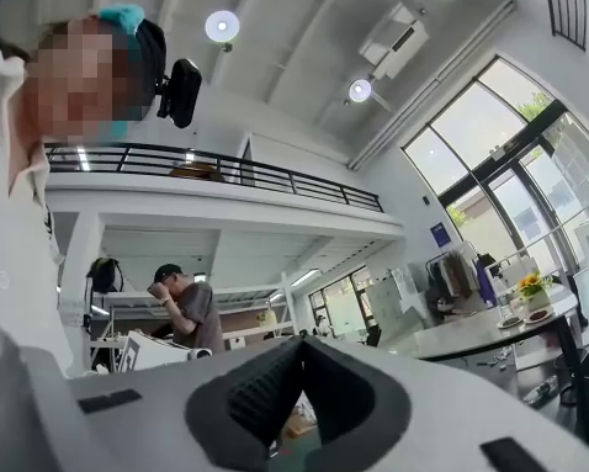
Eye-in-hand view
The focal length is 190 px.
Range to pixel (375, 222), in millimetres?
It's about 3687 millimetres away.
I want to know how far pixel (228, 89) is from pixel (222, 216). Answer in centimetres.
Roughly 371.2 centimetres in a straight line.
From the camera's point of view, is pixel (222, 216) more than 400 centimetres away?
no
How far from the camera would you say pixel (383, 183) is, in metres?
Roughly 4.691 metres from the viewpoint.
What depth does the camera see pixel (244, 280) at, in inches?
Pixel (244, 280) sits about 187.2 inches away.
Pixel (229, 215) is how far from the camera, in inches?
83.0 inches from the camera.
